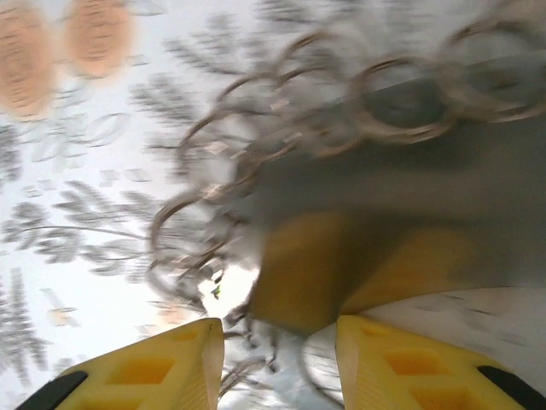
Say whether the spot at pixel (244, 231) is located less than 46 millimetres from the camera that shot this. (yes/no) No
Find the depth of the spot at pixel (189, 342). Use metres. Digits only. 0.075
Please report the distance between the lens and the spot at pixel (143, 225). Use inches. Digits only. 4.5
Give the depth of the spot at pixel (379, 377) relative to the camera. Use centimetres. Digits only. 6.1
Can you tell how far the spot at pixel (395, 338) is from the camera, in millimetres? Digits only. 75
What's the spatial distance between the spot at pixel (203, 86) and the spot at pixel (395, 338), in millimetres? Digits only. 84
